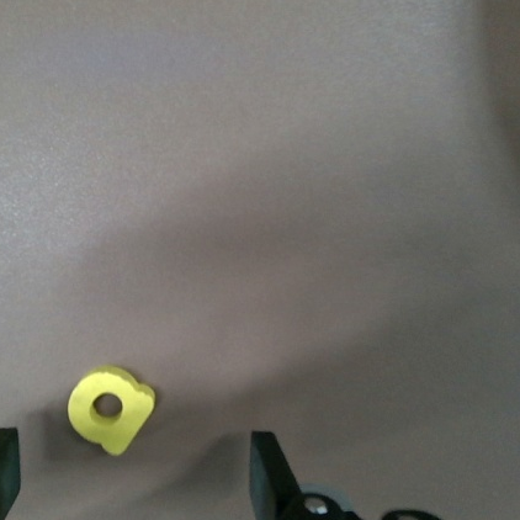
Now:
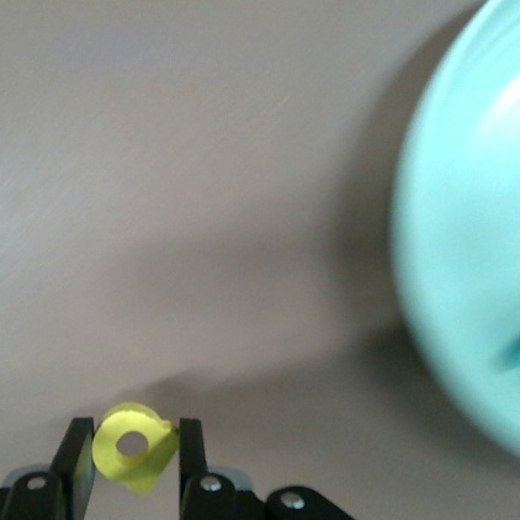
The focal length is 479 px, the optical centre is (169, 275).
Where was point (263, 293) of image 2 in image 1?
[394, 111]
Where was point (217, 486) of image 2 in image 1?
on the gripper
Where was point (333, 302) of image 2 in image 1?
[486, 111]
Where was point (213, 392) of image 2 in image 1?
[341, 247]
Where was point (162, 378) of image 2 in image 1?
[274, 237]
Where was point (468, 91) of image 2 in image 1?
out of view
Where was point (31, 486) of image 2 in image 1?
on the gripper
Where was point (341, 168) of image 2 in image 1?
out of view
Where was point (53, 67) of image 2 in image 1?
out of view
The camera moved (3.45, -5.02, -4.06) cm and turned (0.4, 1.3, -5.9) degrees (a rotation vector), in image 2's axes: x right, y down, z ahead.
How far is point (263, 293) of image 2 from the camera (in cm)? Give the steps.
Match in image 1: (394, 111)
Lens distortion: small
Corrected for the turn = (394, 111) rotated by (-0.4, -1.3, 5.9) degrees = (396, 140)
Shift in y = 140 - 293 = -153 px
Pixels from centre = 140 - 275 = -135 px
Depth = (focal length × move down - pixels from centre × move ahead) / shift = (479 × (-5.02) - (-135) × (-4.06)) / (-153) = (-2404.58 - 548.1) / (-153) = -2952.68 / (-153) = 19.3 cm
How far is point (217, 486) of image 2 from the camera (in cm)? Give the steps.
Match in image 1: it moves with the camera, so can't triangulate
Estimated depth ≈ 11.6 cm
